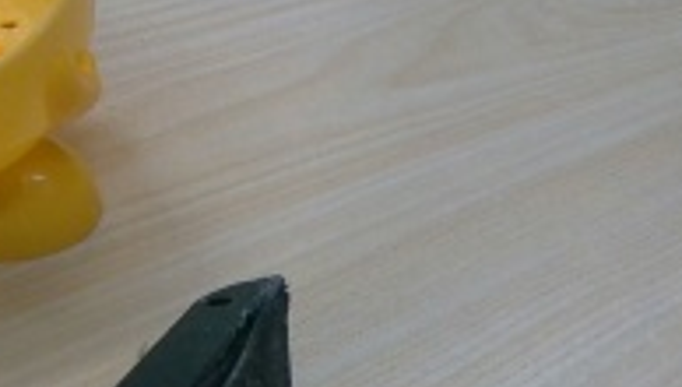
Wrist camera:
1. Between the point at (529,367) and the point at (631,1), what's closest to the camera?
the point at (529,367)
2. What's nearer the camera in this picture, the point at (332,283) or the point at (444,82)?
the point at (332,283)
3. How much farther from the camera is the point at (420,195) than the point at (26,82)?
5.1 cm
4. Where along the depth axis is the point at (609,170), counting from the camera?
20.9 cm
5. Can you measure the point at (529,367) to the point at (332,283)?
4.8 cm
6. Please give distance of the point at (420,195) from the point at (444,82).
5.2 cm
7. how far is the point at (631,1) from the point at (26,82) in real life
22.0 cm
